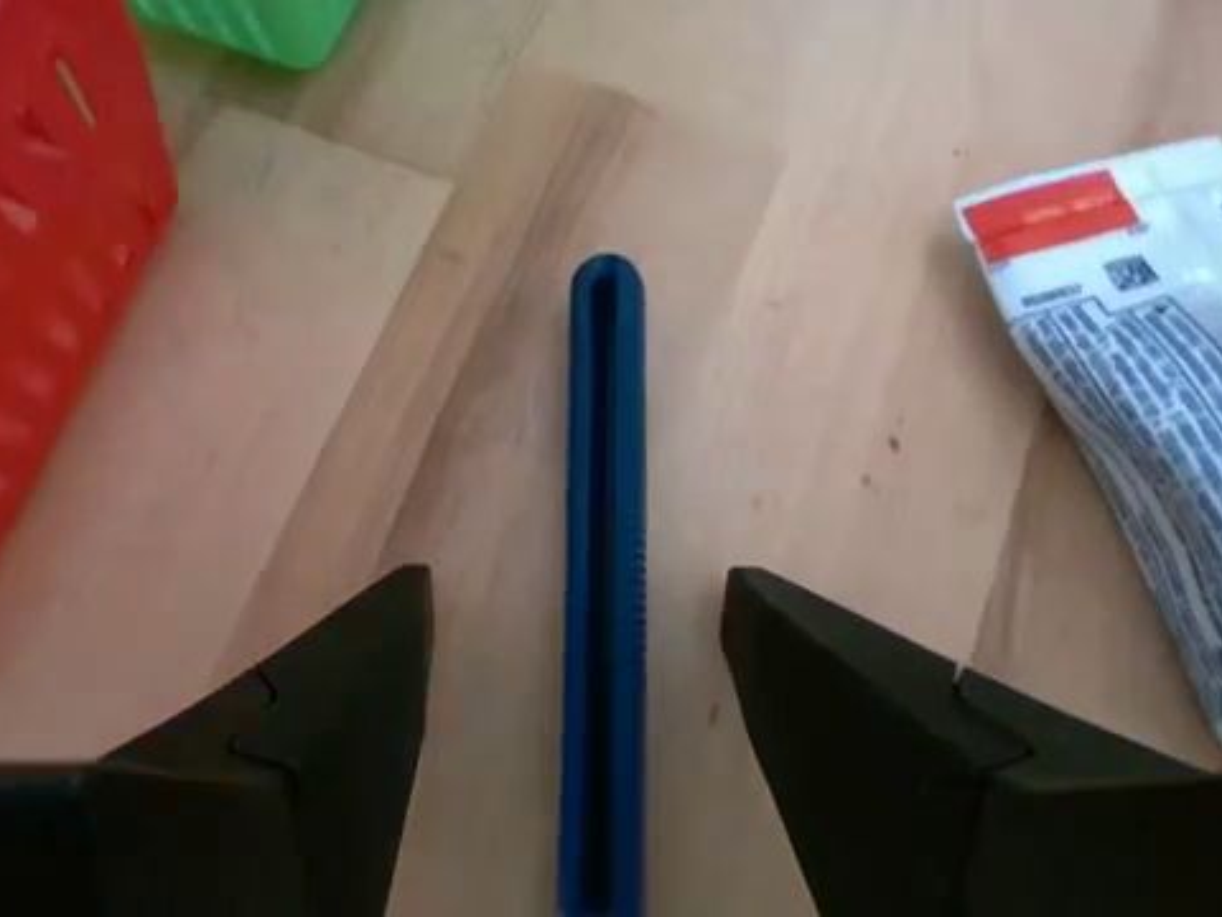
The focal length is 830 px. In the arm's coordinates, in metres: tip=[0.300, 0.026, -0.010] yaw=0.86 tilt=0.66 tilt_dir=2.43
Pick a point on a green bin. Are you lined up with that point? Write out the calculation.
Green bin: at (291, 42)
Going straight down, the gripper lands at: (587, 609)
Error right in the picture: about -0.042 m
Error up in the picture: about 0.083 m
Picture right, in the arm's axes = (cos(yaw), sin(yaw)) = (cos(0.86), sin(0.86)) = (0.652, 0.758)
Picture up, in the arm's axes = (-sin(yaw), cos(yaw)) = (-0.758, 0.652)
Move = error right * picture right + error up * picture up = -0.042 * (0.652, 0.758) + 0.083 * (-0.758, 0.652) = (-0.090, 0.022) m
New position = tip + move = (0.300, 0.026) + (-0.090, 0.022) = (0.210, 0.048) m
Distance to move = sqrt((-0.090)^2 + 0.022^2) = 0.093 m
Lined up (within 0.02 m)? 0.093 >= 0.02, so no
